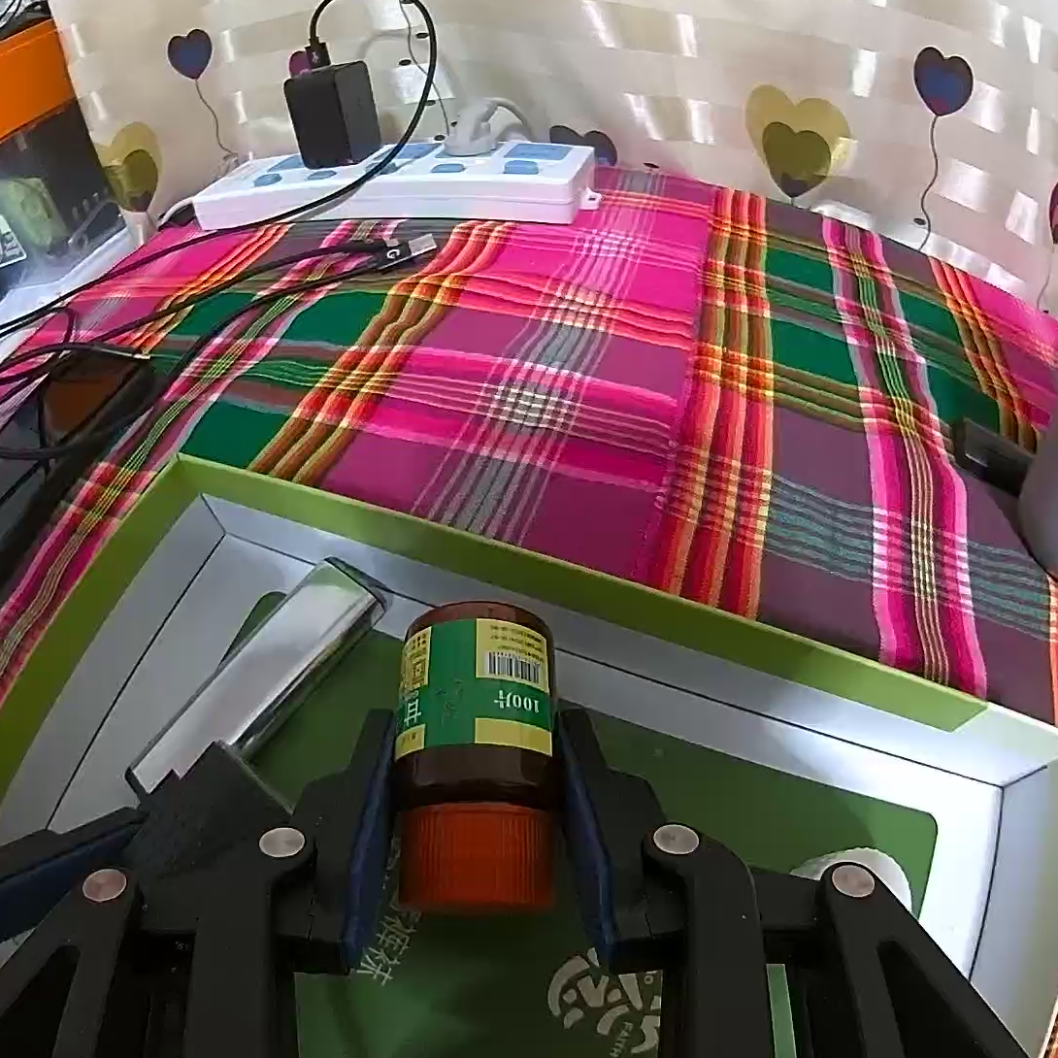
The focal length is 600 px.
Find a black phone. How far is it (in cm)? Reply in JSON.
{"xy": [2, 524], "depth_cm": 17.9}
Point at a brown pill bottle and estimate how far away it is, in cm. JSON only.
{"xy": [477, 777], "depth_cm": 9.4}
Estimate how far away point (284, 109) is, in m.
0.346
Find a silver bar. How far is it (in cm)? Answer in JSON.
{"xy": [250, 695], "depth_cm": 13.0}
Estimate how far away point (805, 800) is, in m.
0.112
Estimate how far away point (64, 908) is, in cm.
5.7
